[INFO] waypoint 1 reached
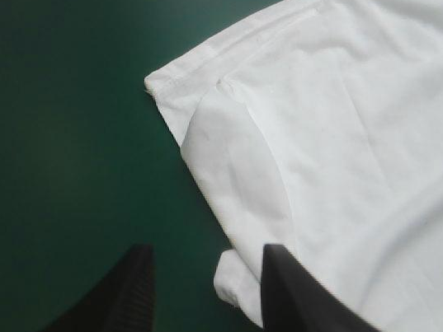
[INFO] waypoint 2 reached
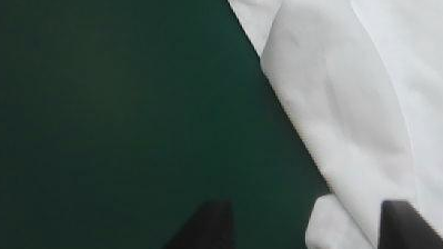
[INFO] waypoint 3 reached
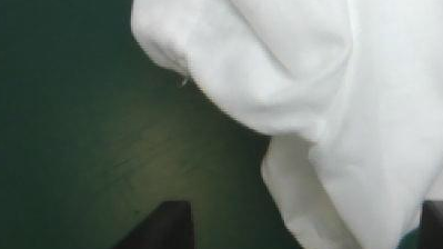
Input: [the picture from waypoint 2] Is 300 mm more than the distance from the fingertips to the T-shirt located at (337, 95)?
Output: yes
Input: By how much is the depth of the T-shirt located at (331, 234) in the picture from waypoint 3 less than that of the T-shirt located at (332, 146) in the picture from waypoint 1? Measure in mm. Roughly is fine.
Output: 167 mm
